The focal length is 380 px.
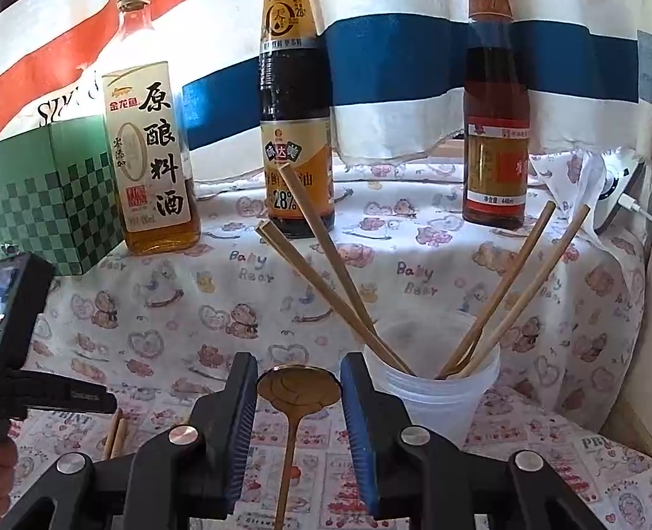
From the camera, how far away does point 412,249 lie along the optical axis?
0.973ft

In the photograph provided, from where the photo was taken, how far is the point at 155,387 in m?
0.35

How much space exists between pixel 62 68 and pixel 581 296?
59.2cm

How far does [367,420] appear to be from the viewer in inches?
3.48

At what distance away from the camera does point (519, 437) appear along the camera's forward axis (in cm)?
27.9

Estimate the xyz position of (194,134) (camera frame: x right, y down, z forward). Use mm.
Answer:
(-124, -125, 331)

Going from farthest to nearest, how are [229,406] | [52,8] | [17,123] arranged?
[17,123], [52,8], [229,406]

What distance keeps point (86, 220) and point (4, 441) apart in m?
0.20

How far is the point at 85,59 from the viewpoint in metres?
0.31

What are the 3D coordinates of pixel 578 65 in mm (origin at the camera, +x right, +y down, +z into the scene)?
(220, -169, 238)

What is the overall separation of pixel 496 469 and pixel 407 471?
0.069 feet

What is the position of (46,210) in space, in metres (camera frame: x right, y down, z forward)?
(-0.231, -0.046, 0.251)

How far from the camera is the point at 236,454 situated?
0.256 feet

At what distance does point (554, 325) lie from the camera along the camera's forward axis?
30.5 centimetres

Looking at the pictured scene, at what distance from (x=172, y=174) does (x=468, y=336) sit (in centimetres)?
26.8

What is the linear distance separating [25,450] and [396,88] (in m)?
0.46

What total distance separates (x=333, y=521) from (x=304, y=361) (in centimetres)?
14.5

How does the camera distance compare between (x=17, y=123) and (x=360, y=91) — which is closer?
(x=360, y=91)

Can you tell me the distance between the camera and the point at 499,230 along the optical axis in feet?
1.02

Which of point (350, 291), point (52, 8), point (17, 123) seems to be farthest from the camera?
point (17, 123)

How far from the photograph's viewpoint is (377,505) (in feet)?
0.22

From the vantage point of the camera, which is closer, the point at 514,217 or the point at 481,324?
the point at 481,324

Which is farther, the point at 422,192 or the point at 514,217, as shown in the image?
the point at 422,192
